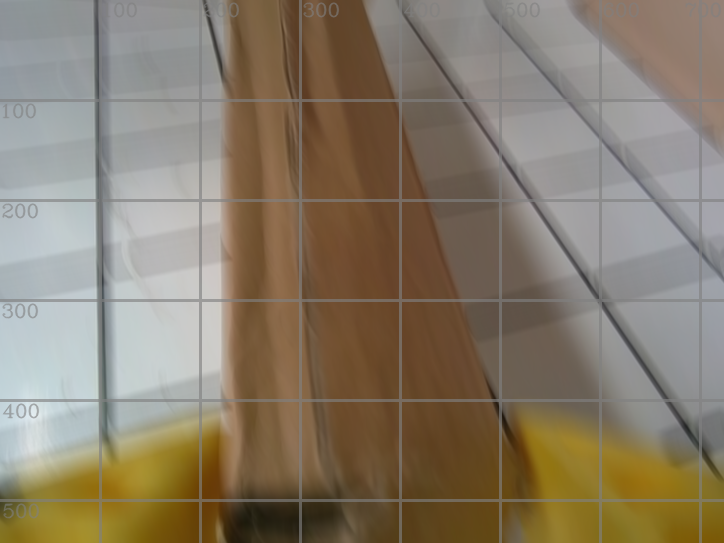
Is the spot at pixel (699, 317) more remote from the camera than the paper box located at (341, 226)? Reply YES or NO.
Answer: YES
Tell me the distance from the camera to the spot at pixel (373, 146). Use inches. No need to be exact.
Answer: ~5 inches
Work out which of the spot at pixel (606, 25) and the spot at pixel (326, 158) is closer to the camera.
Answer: the spot at pixel (326, 158)
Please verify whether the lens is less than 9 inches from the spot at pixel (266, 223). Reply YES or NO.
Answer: YES
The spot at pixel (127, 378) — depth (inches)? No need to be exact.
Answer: ~9 inches
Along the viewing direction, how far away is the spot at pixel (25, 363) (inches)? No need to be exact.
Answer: ~9 inches
